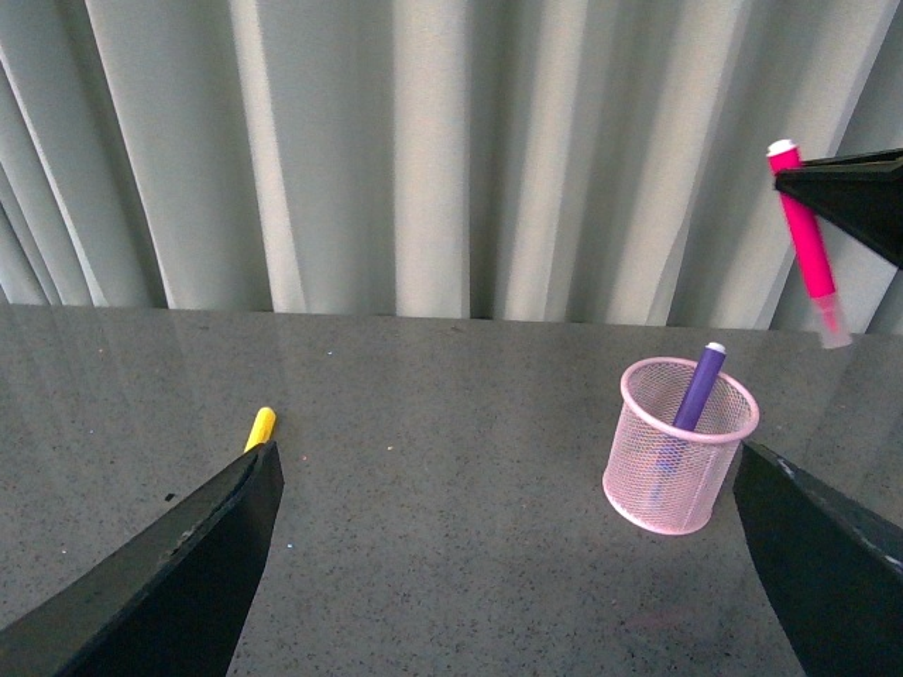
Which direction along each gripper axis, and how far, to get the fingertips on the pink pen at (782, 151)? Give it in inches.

right 5.4 in, up 0.8 in and forward 7.1 in

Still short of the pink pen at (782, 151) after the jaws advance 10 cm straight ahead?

yes

